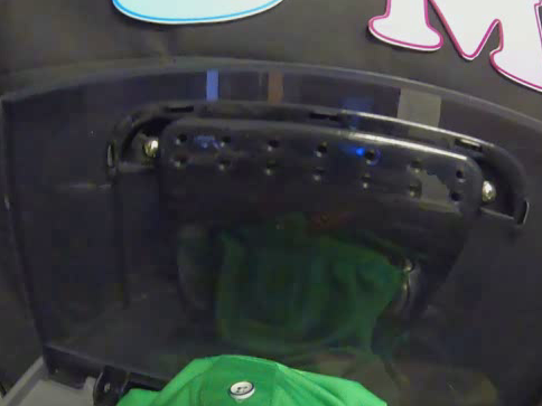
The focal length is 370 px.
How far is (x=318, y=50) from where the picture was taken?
489 millimetres

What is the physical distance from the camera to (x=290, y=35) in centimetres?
48.4

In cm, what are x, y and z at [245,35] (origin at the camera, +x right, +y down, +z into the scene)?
(-2.9, -28.8, 48.6)

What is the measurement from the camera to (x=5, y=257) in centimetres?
59.6

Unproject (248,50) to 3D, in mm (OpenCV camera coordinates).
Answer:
(-27, -259, 493)

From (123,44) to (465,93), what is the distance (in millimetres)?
516

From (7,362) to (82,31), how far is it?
913 millimetres

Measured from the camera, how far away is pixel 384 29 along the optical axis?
475 millimetres

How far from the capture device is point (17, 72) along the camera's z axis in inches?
19.54

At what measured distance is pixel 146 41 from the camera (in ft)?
1.607

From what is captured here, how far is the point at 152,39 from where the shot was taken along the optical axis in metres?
0.489

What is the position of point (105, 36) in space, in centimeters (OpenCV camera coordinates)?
(-24.2, -32.4, 48.5)

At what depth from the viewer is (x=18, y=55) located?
487 mm

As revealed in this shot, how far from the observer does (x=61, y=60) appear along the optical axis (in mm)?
494
